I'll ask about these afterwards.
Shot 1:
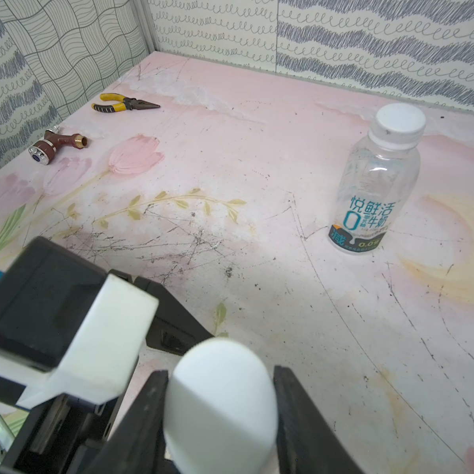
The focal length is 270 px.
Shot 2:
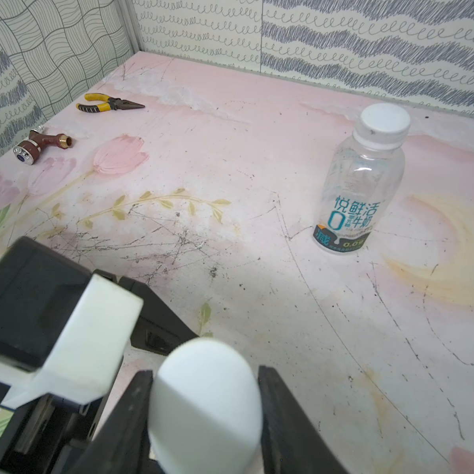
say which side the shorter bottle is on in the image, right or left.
right
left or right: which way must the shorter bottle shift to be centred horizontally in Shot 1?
left
